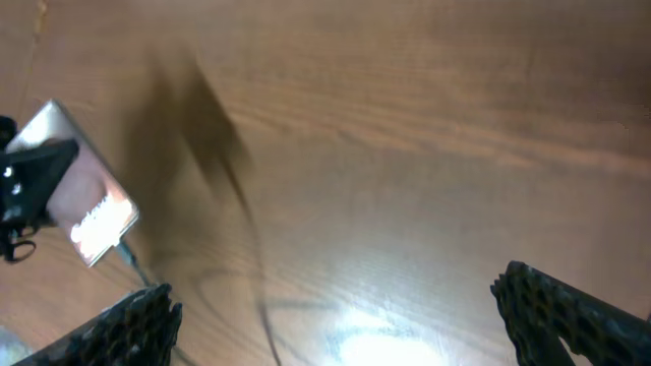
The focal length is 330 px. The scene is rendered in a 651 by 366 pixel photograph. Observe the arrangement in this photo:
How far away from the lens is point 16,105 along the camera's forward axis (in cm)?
71.0

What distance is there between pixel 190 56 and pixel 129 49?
0.15m

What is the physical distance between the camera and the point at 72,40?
647 millimetres

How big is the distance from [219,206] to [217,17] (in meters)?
0.28

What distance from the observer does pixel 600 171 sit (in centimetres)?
27.6

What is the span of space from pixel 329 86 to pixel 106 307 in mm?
487

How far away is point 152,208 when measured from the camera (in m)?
0.50

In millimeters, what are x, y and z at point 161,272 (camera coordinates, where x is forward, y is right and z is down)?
(477, -234, 133)

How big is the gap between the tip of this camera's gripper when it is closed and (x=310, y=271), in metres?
0.29

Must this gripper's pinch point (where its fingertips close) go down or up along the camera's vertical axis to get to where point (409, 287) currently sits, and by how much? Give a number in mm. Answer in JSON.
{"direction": "down", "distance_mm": 71}

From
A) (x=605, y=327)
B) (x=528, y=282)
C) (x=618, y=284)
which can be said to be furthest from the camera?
(x=618, y=284)

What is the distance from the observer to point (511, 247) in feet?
0.98

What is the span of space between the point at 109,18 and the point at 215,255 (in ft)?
1.64

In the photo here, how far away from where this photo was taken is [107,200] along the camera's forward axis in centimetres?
31.0

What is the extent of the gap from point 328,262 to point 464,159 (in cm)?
18.1

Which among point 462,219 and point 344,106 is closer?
point 462,219

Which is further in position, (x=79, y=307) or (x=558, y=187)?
(x=79, y=307)

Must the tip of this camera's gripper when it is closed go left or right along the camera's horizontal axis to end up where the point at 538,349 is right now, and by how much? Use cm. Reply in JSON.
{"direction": "right", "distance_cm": 5.4}

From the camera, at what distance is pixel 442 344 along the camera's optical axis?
0.31 metres

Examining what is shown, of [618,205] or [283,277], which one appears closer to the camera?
[618,205]

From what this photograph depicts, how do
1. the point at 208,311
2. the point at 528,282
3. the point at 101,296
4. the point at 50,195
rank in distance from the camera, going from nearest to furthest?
the point at 528,282 → the point at 50,195 → the point at 208,311 → the point at 101,296

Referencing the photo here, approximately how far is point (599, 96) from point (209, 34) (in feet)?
1.58

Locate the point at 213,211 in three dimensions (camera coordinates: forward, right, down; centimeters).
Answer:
(44.7, -14.8, 4.1)

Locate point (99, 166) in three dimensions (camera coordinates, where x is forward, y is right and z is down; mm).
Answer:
(316, -215, -15)

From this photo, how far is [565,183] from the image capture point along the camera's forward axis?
0.29m

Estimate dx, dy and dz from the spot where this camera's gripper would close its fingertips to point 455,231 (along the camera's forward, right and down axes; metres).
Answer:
(0.224, 0.129, 0.013)

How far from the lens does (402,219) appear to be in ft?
1.12
